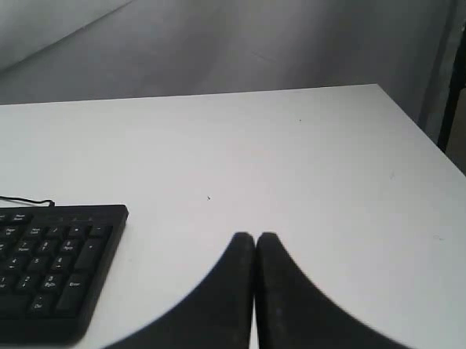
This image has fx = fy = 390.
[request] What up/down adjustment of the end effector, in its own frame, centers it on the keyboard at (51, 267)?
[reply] Down by 0.116 m.
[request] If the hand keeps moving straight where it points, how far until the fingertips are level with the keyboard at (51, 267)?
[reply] 0.182 m.
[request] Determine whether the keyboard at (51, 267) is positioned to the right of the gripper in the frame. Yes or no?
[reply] No.
